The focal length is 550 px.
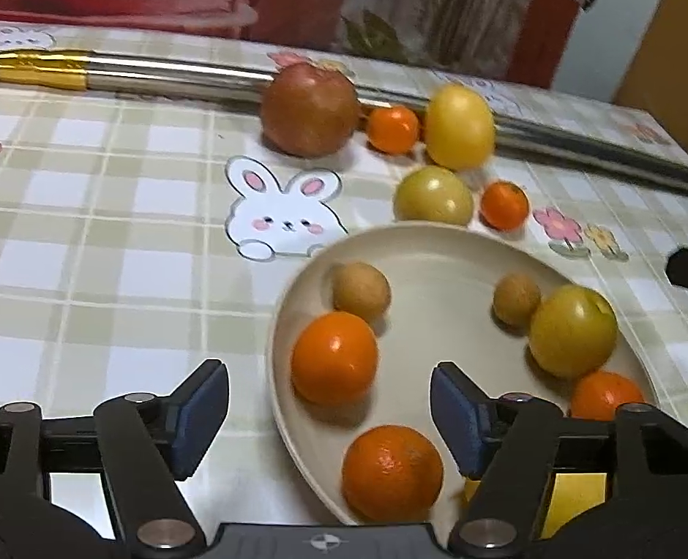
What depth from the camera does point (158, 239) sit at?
0.261 metres

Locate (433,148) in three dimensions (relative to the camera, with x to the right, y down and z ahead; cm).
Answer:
(6.1, -8.8, 36.1)

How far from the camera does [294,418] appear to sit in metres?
0.200

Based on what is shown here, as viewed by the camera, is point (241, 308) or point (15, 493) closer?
point (15, 493)

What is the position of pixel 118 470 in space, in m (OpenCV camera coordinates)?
(-0.034, 0.029, 0.074)

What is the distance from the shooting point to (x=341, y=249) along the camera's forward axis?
0.253 metres

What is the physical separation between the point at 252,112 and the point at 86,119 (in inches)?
4.56

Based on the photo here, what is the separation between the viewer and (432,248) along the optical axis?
0.927 feet

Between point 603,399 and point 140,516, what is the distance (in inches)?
8.14

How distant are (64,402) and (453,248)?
0.202m

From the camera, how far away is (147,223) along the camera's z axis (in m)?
0.266

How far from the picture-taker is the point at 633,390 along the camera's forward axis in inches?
8.60

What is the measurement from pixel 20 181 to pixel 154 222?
86mm

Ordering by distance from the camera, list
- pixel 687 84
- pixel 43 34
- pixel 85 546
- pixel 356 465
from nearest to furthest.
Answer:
pixel 85 546, pixel 356 465, pixel 43 34, pixel 687 84

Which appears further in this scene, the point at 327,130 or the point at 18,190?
the point at 327,130

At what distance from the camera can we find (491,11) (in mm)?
679

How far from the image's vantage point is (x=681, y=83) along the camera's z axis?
587 mm

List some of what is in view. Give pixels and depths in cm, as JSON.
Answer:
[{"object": "cream plate", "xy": [432, 260], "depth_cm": 28.3}, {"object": "lemon", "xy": [460, 126], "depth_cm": 34.6}, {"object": "yellow-green fruit", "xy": [573, 331], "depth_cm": 23.2}, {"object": "red-brown apple", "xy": [309, 110], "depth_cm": 31.3}, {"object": "long metal pole", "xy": [162, 73], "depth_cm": 34.1}, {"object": "checked tablecloth", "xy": [8, 224], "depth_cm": 23.9}]
